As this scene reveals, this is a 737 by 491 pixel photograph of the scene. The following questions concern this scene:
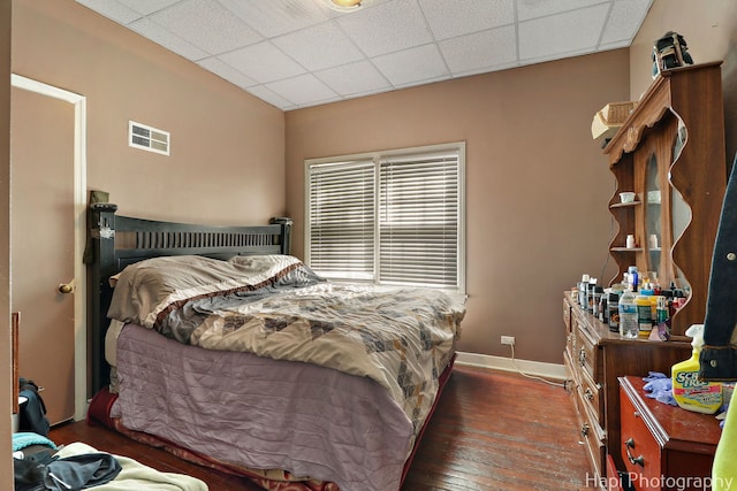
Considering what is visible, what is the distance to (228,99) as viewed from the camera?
3.53 metres

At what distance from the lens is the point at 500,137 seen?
3.30 meters

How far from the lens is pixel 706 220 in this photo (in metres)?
1.36

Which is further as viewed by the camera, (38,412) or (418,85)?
(418,85)

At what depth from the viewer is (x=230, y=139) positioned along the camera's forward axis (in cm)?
357

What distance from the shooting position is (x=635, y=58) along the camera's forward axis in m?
2.76

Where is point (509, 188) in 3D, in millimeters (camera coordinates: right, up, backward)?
(1317, 538, -3271)

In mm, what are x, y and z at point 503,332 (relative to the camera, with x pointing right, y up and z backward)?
(1267, -819, -3279)

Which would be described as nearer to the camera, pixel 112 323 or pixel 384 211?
pixel 112 323

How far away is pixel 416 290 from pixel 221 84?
274cm

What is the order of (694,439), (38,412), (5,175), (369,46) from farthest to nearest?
1. (369,46)
2. (38,412)
3. (694,439)
4. (5,175)

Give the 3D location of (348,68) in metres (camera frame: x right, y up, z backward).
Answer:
(-0.19, 1.64, -3.23)

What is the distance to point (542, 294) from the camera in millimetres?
3148

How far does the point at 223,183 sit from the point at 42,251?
62.4 inches

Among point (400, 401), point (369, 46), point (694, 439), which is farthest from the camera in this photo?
point (369, 46)

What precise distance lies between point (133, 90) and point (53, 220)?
1.15 meters

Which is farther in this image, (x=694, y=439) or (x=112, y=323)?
(x=112, y=323)

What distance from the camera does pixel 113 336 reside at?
2.24m

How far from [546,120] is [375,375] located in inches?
113

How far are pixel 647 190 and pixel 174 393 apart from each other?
2.95m

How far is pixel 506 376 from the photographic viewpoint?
309 centimetres

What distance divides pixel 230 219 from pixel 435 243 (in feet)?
6.90

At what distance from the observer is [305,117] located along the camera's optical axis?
4195 millimetres
